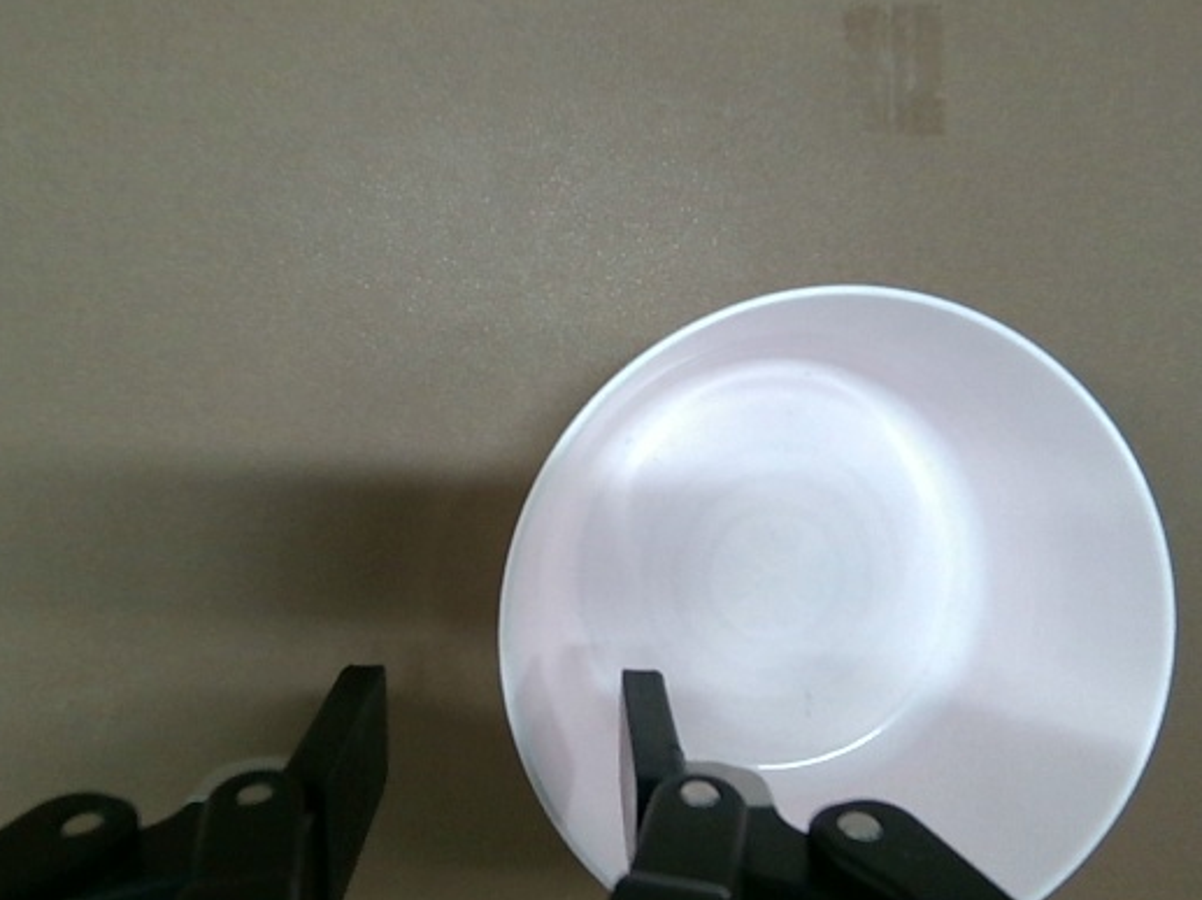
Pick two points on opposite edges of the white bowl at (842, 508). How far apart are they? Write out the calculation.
Real size ~ 12.2 cm
Edge pixels: (505, 575), (1173, 605)
Apparent size = sqrt((1173 - 505)**2 + (605 - 575)**2) = 669 px
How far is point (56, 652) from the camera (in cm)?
18.0
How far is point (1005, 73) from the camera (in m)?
0.192
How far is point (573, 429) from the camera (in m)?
0.174
